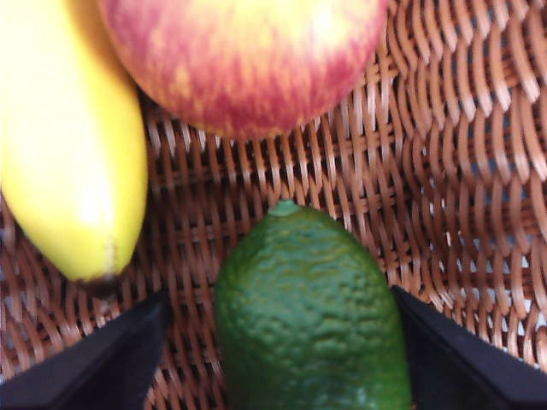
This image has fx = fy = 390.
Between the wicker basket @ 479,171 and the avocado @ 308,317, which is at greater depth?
The wicker basket.

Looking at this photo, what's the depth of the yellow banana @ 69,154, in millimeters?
99 mm.

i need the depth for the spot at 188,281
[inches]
5.7 in.

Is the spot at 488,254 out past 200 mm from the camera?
No.

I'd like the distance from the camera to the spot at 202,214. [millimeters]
144 mm.

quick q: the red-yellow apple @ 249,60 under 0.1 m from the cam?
Yes.

